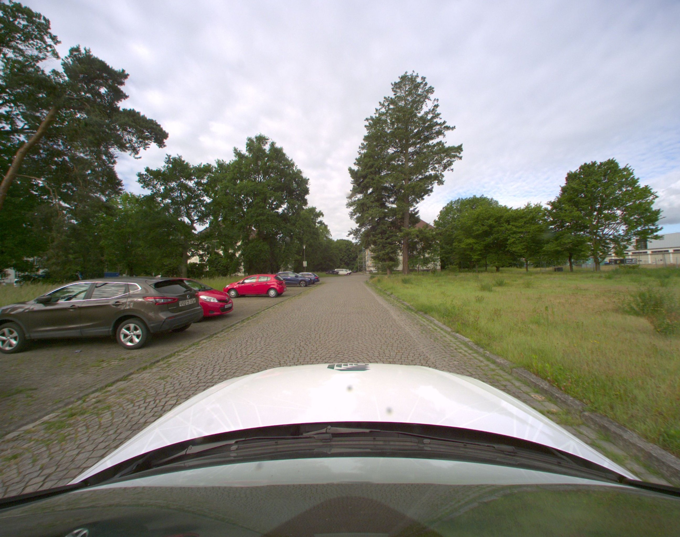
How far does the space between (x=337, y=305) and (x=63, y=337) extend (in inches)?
324

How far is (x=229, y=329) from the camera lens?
7667mm

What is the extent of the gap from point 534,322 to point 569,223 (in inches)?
1272

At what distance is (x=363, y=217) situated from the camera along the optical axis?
37.4 m

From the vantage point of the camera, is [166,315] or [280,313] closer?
[166,315]

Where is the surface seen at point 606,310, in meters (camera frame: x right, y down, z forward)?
(7.68, 1.25, 7.48)

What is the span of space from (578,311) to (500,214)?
38.0 meters

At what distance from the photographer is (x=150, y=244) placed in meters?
31.4

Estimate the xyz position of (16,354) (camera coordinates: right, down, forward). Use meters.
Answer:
(-7.25, 1.90, 5.61)

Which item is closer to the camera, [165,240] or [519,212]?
[165,240]

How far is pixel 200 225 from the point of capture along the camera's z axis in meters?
41.7

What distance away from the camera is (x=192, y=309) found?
6672mm

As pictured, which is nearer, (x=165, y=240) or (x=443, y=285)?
(x=443, y=285)

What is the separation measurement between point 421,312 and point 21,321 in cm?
1060

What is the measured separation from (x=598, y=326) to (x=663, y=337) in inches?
41.0

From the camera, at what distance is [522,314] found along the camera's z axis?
25.3 ft

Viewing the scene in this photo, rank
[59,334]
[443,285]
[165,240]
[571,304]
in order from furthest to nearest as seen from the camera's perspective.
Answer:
[165,240] > [443,285] > [571,304] > [59,334]

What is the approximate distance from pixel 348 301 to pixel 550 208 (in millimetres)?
31776

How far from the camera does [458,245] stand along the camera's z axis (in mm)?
43164

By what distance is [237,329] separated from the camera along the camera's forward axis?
24.7ft

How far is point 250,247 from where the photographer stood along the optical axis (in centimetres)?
4335

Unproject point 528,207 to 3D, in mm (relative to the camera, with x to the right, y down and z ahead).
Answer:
(26574, -8591, 36845)

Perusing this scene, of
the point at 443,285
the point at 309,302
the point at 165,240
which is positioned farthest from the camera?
the point at 165,240
